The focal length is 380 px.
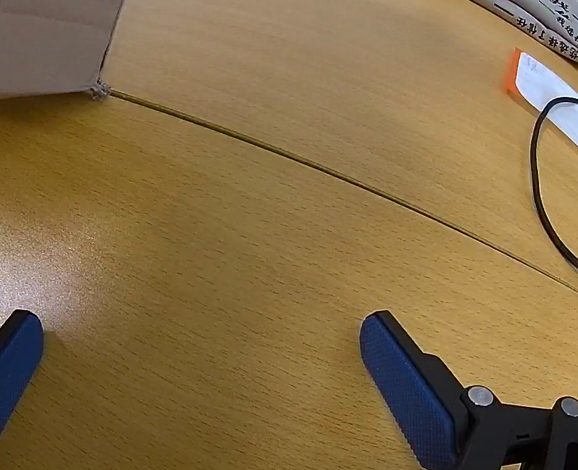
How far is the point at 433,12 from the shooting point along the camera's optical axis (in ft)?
1.006

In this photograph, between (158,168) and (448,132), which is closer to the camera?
(158,168)

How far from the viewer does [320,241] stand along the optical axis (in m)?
0.144

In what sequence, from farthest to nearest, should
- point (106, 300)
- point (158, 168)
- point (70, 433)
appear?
point (158, 168)
point (106, 300)
point (70, 433)

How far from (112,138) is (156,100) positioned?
3.2 centimetres

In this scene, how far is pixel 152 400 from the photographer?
0.103 meters

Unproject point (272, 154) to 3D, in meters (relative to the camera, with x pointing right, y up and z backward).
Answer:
(-0.007, 0.035, -0.163)

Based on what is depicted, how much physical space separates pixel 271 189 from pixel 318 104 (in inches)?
2.52

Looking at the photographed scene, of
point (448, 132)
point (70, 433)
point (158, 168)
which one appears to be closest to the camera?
point (70, 433)

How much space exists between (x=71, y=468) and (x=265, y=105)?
0.173 m

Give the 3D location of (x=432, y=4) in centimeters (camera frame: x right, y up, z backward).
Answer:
(16.1, 22.5, -31.9)

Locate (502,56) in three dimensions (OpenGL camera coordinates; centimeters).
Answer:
(20.8, 15.3, -28.5)

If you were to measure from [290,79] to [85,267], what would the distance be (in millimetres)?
144

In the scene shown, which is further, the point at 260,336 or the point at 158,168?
the point at 158,168

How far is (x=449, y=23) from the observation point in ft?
0.975

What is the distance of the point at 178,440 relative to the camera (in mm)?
98

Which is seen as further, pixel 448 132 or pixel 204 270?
pixel 448 132

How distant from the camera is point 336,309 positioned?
130mm

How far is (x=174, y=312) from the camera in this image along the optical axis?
11.9cm

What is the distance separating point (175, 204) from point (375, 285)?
0.268ft

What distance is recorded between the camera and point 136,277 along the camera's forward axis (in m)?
0.122

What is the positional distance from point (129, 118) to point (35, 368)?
0.391ft

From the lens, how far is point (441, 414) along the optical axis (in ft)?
0.235
